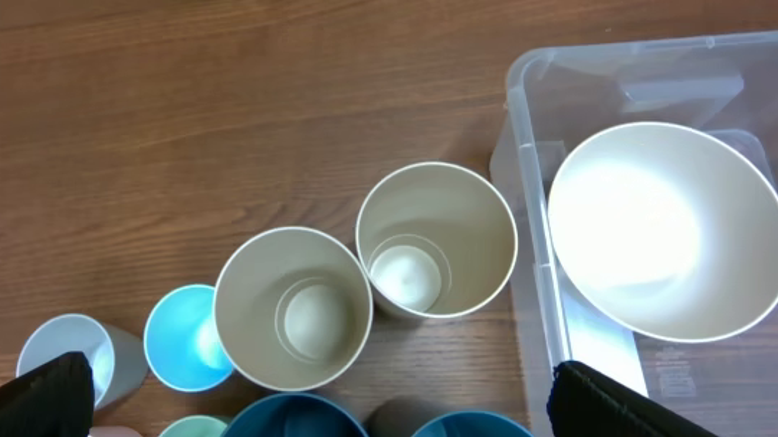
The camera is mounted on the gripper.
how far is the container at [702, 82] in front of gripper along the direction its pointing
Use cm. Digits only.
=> 27.9
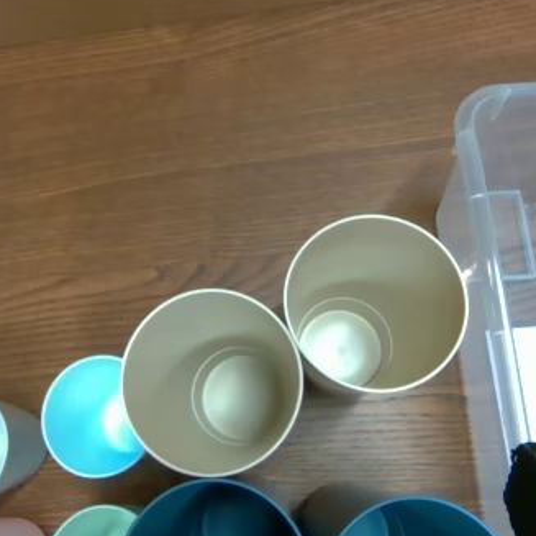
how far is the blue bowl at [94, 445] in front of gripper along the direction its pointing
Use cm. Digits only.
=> 20.8
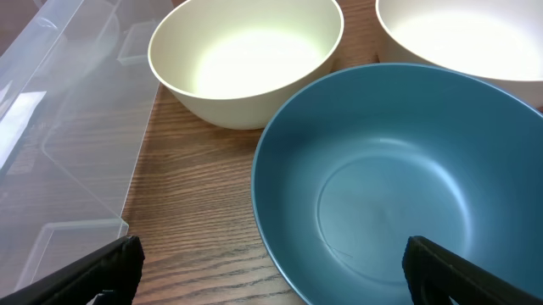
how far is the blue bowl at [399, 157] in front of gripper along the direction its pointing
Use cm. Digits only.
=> 12.3
